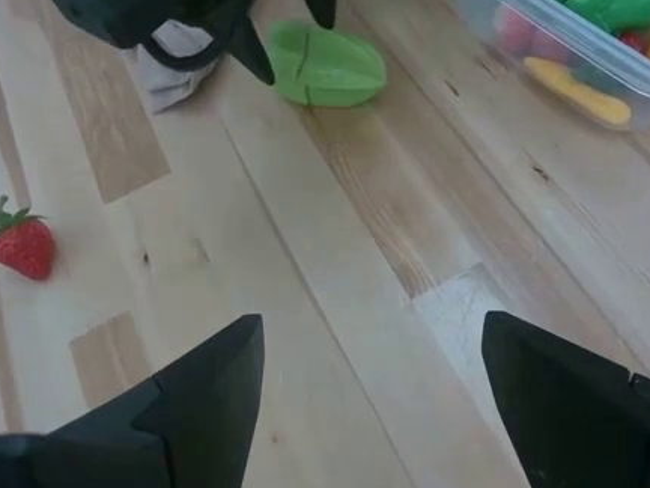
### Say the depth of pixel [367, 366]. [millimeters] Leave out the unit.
247

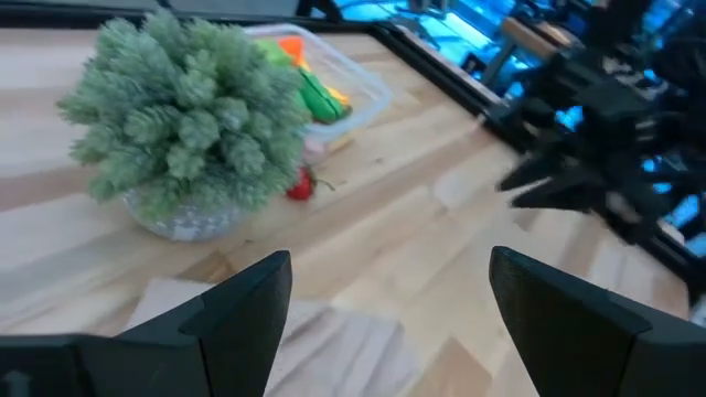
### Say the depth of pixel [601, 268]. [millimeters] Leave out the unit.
485

